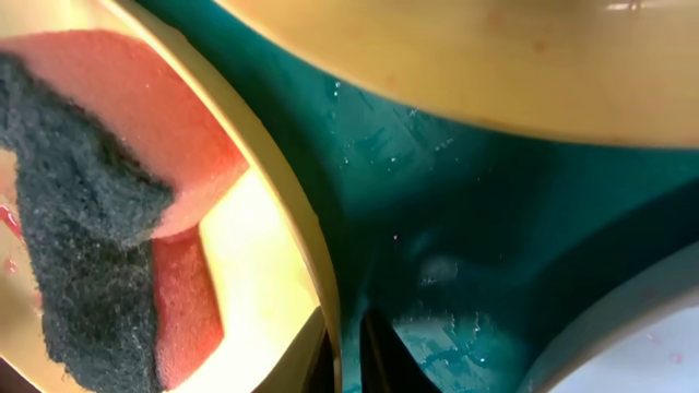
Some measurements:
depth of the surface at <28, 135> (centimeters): 7.0
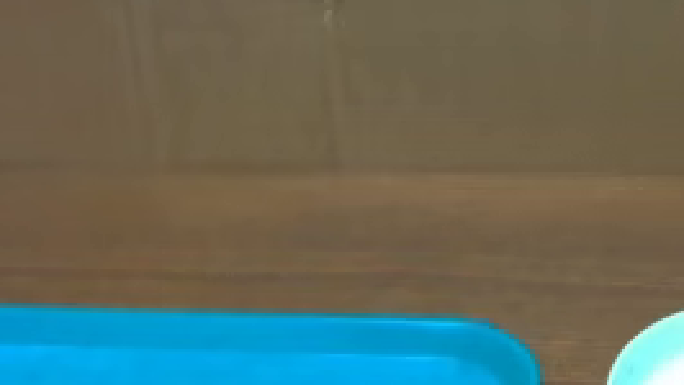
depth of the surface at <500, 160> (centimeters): 62.8
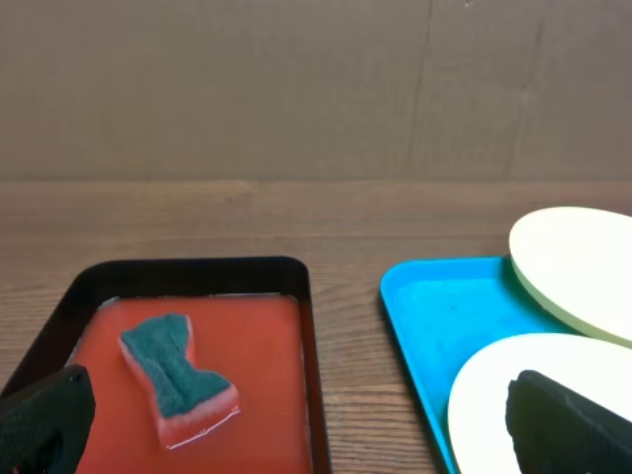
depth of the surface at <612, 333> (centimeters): 31.9
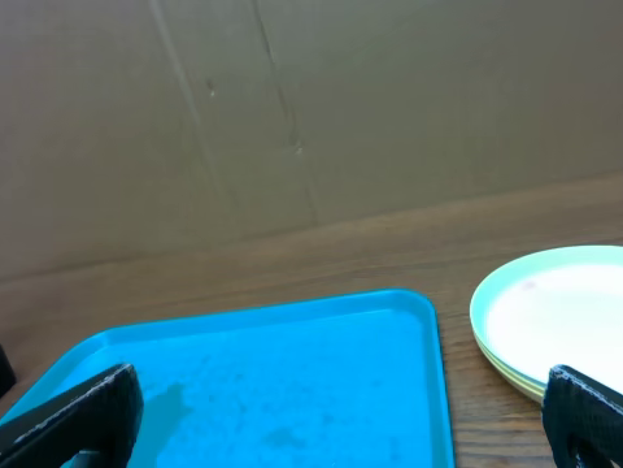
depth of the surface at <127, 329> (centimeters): 49.7
